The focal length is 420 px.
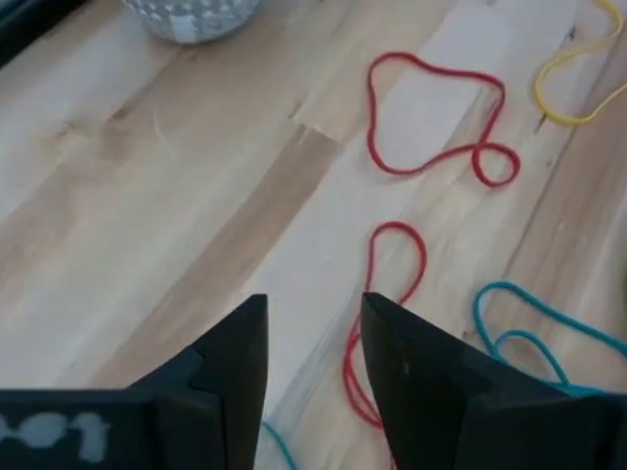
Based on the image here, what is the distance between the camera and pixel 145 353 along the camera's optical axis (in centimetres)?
18.4

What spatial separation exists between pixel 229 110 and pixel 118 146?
0.221ft

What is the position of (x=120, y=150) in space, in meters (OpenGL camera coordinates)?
(-0.110, 0.048, -0.234)

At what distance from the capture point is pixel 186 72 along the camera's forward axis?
0.261 m

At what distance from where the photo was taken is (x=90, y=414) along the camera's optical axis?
3.3 centimetres

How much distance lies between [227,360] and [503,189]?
196mm

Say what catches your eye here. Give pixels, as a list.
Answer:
- red band (389, 282)

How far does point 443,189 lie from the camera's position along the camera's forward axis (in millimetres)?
223

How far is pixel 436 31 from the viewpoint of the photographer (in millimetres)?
276

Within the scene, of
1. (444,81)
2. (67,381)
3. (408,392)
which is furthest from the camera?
(444,81)

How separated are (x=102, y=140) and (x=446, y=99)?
0.657ft

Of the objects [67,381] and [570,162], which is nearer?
[67,381]

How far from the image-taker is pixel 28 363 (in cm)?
18.1

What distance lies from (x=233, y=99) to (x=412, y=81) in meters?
0.107

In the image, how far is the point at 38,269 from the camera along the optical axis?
201 mm

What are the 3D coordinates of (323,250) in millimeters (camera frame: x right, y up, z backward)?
(4, -7, -207)

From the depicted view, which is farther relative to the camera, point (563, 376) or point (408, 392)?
point (563, 376)

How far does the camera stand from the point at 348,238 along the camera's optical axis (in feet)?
0.690
